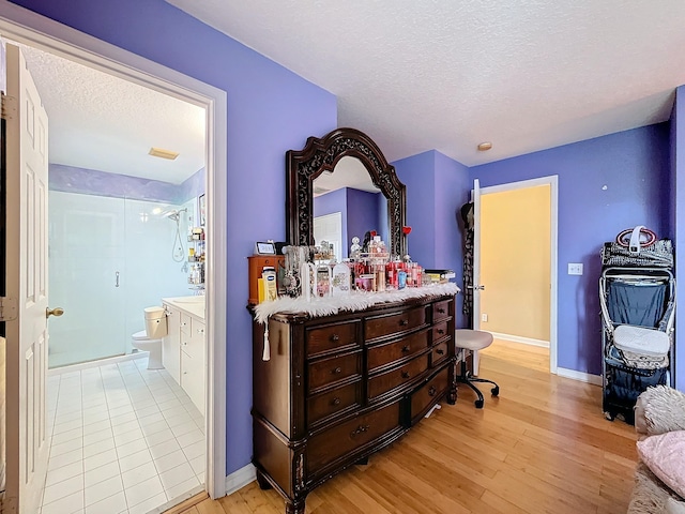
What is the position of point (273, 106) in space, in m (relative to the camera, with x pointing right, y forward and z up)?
(-0.43, 1.77, 0.94)

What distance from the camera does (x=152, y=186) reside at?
4.05 metres

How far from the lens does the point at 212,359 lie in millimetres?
1510

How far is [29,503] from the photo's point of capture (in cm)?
129

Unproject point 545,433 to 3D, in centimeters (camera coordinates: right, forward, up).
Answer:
(146, 205, -127)

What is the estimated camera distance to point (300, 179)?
1847mm

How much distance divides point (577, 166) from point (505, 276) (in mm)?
1928

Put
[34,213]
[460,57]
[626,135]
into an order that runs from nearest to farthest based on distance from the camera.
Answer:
[34,213] < [460,57] < [626,135]

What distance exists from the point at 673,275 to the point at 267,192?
3064 mm

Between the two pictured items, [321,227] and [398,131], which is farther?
[398,131]

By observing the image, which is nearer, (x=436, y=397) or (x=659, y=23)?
(x=659, y=23)

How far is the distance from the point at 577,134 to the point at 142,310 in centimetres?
555

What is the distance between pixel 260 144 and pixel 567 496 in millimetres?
2560

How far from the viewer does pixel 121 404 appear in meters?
2.55

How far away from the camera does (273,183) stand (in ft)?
5.80

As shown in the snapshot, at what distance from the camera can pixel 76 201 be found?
350 cm

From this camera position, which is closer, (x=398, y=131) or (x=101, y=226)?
(x=398, y=131)

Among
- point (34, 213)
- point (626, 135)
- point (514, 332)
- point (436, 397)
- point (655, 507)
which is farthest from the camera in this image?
point (514, 332)

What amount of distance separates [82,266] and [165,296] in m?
1.00

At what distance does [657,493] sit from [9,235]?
2409 mm

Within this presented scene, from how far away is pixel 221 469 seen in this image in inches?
59.3

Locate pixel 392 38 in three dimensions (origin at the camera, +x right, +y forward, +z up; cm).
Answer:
(27, 156, 120)

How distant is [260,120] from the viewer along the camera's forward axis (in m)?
1.71
